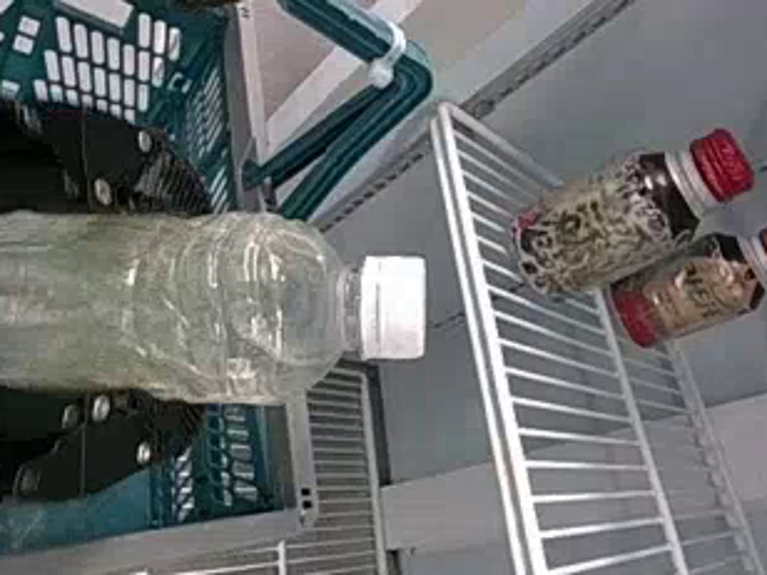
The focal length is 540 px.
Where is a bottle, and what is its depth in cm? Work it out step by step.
Pixel: (202, 309)
Endpoints: (178, 396), (179, 220)
Apparent span = sqrt((179 - 178)^2 + (396 - 220)^2) = 176 px
True span ≈ 5.1 cm
Distance from the camera = focal length * true span / apparent span = 540 * 5.1 / 176 = 15.6 cm
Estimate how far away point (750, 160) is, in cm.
48.4
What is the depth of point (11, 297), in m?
0.143
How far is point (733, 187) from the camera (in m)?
0.283
